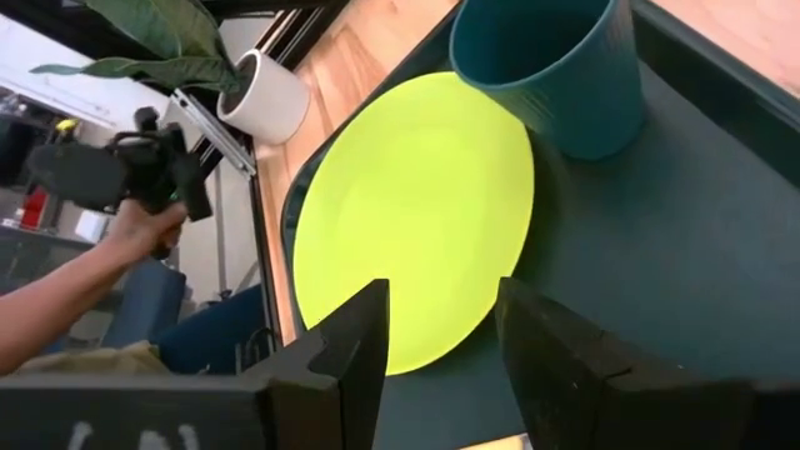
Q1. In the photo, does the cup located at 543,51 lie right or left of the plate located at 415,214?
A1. Right.

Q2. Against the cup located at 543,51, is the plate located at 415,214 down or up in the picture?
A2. Down.

